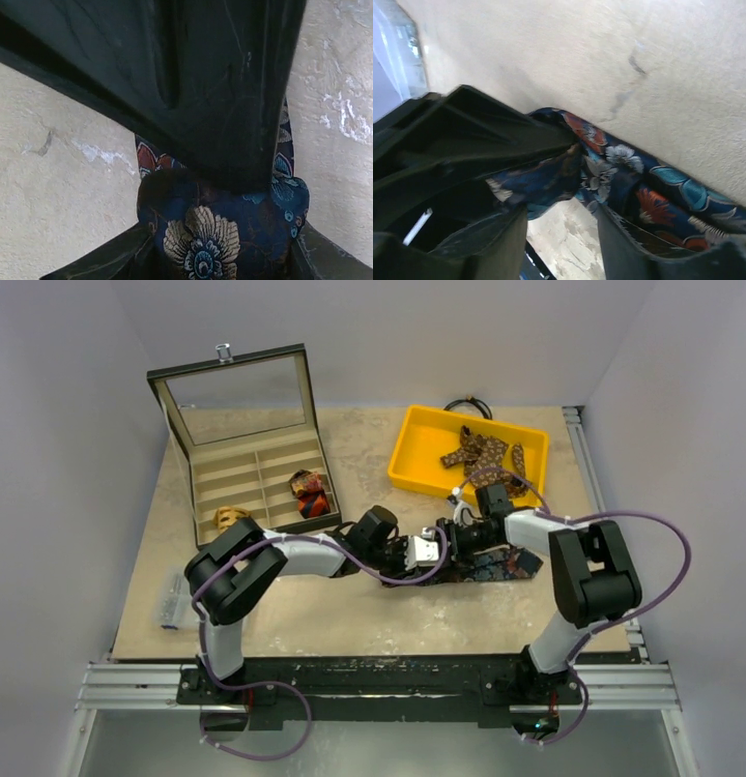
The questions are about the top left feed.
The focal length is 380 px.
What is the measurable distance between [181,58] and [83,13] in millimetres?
20

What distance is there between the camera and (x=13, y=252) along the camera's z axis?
172 mm

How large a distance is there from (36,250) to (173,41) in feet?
0.42

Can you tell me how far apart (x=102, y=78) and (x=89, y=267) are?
0.04 meters

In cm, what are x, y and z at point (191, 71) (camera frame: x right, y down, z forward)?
(0.1, -1.4, 8.1)

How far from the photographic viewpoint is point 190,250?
0.332 feet

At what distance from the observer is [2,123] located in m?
0.18

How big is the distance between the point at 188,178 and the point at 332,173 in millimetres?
73

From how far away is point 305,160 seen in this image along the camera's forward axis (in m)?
0.15

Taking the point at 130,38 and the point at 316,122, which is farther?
the point at 316,122

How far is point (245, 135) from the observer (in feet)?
0.29

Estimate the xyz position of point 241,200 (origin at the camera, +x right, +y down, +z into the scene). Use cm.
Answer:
(1.5, 1.6, 10.0)

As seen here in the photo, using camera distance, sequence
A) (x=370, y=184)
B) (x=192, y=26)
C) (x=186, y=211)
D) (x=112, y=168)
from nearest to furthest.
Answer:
(x=192, y=26) < (x=186, y=211) < (x=370, y=184) < (x=112, y=168)

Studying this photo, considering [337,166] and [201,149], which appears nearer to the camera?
[201,149]

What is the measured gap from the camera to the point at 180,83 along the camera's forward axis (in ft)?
0.27

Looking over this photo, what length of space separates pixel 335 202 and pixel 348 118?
0.04m

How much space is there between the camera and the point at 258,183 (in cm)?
9.7

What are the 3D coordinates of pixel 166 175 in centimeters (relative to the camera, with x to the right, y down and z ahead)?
(-0.5, 1.0, 10.9)

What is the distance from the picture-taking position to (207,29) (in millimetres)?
75

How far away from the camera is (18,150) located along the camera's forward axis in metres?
0.17

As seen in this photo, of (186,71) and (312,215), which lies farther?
(312,215)

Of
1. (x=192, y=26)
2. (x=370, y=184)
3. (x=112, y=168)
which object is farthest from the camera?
(x=112, y=168)

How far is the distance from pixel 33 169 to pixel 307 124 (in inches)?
4.60
